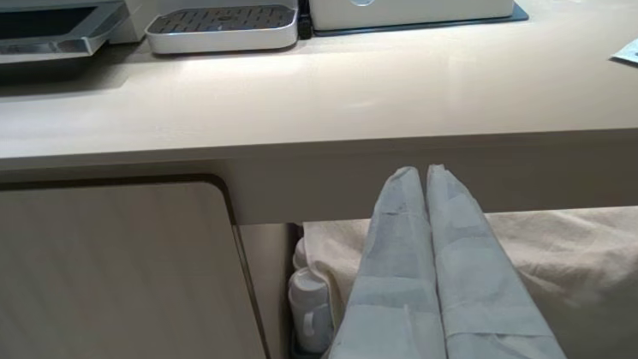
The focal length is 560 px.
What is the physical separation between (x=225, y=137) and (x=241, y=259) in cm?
14.6

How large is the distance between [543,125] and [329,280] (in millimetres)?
421

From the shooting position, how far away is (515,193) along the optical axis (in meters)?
0.568

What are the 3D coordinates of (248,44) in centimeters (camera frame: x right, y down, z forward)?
(-8.7, -17.1, 73.2)

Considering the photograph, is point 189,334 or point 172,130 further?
point 189,334

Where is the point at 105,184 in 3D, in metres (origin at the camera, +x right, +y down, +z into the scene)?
(-0.210, 0.006, 0.576)

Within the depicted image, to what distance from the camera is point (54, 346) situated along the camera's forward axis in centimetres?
73.6

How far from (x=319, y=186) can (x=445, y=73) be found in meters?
0.208

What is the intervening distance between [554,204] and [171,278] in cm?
43.6

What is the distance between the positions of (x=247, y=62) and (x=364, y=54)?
0.146 metres

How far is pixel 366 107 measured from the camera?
0.591 m

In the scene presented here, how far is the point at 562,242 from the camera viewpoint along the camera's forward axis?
2.729ft

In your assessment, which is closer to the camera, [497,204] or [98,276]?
[497,204]

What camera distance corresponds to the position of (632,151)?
1.730 ft

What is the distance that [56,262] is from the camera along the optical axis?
25.31 inches

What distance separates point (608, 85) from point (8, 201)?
642mm

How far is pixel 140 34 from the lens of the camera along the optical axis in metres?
0.778

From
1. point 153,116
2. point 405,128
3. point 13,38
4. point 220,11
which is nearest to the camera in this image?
point 405,128

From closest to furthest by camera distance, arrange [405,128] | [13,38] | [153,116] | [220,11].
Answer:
[405,128] < [153,116] < [13,38] < [220,11]

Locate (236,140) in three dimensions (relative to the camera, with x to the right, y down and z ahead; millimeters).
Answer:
(-79, -38, 560)

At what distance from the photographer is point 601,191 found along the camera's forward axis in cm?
56.1

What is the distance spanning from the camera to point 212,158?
1.829ft
